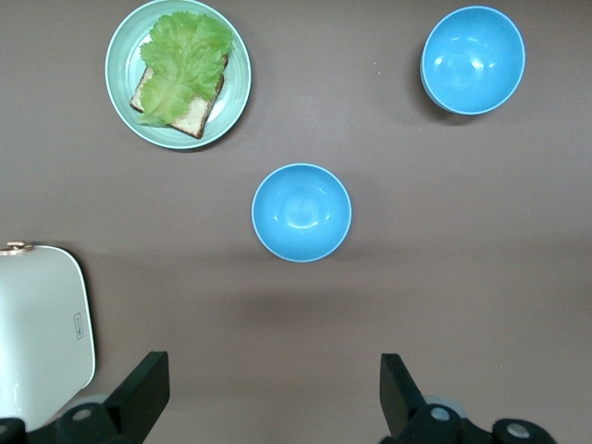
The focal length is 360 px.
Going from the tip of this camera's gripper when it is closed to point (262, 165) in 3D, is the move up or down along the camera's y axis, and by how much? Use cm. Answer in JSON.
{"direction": "up", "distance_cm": 15.3}

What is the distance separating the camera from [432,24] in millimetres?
510

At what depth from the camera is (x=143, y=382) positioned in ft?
0.41

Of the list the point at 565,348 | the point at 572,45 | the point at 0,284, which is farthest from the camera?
the point at 565,348

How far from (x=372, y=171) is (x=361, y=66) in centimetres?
15.3

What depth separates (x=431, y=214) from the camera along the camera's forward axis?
1.783ft

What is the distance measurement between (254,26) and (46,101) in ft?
1.07

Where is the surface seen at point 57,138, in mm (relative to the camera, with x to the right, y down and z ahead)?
(-362, -132, 533)

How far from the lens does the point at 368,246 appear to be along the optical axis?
0.55 m

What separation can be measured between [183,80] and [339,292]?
0.38 metres

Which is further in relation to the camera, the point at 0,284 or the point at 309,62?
the point at 309,62

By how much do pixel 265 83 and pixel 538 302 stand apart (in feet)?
1.78

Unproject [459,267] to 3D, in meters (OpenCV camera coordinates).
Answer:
(0.249, 0.065, 0.554)

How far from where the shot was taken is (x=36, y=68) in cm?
52.1

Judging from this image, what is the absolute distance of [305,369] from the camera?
0.58m

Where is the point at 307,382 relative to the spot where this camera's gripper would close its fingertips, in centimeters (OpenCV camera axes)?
(2.4, 19.2, 41.5)

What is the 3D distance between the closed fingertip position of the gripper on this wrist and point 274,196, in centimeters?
37.3

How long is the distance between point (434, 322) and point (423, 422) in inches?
19.96

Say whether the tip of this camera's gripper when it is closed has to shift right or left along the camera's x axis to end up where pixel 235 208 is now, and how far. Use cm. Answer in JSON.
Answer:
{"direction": "left", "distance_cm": 8.6}

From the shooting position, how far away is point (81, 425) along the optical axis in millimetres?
99

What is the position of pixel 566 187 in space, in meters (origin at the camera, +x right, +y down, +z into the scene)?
(0.405, -0.059, 0.537)

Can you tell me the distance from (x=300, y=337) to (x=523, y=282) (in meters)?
0.36

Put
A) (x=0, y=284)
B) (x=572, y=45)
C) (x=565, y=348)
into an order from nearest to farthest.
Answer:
(x=0, y=284) < (x=572, y=45) < (x=565, y=348)

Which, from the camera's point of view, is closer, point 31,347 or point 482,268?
point 31,347

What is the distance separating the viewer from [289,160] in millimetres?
536

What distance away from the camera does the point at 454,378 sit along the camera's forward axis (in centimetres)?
57.7

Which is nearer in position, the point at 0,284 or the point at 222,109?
the point at 0,284
